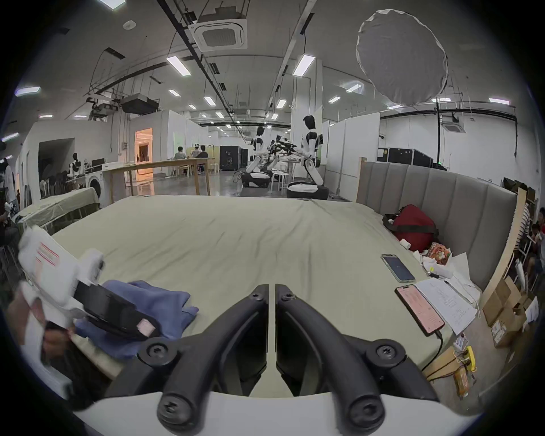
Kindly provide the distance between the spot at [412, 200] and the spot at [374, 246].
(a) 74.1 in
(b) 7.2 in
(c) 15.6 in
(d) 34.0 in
(c) 15.6 in
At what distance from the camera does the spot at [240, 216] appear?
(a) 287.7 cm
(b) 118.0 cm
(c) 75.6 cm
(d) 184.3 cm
(c) 75.6 cm
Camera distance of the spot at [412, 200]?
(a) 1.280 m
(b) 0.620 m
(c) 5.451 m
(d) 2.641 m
(b) 0.620 m
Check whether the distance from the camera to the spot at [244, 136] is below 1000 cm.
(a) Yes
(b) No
(a) Yes
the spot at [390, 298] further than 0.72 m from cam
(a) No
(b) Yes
(a) No
